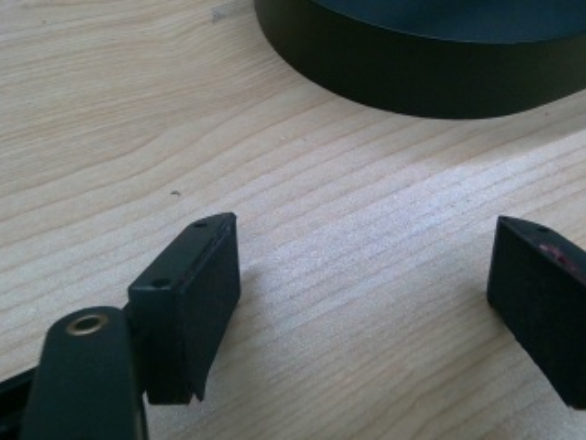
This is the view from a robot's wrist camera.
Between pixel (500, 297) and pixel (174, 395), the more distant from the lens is pixel (500, 297).
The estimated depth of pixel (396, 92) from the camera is 13.2 cm.
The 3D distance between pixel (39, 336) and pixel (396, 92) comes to 12.8 cm.
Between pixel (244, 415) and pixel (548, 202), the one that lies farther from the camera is pixel (548, 202).
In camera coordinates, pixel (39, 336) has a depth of 11.0 cm.
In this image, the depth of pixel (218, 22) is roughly 16.9 cm.
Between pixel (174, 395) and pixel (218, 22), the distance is 15.1 cm.
